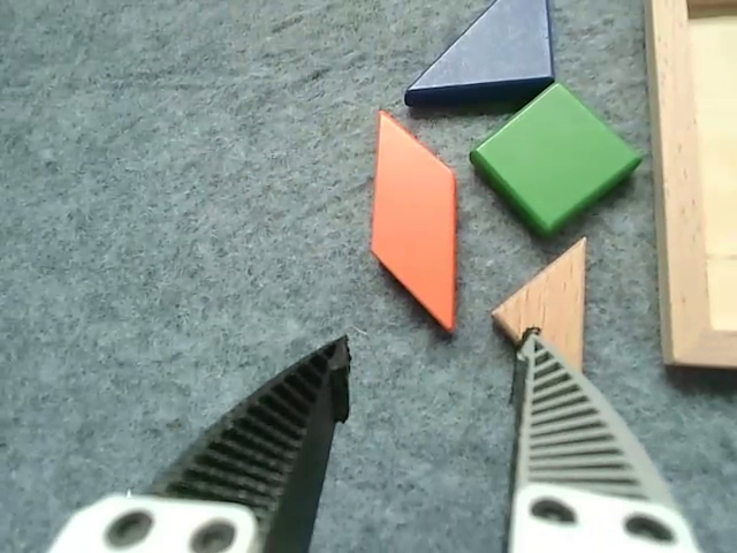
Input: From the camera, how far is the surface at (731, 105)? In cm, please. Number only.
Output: 15.4
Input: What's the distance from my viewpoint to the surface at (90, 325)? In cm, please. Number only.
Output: 18.5
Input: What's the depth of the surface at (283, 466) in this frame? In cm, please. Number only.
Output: 8.9
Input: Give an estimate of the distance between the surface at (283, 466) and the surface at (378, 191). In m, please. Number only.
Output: 0.096
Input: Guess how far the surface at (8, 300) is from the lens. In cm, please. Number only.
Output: 19.5
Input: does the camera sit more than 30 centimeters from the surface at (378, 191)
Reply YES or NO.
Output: NO
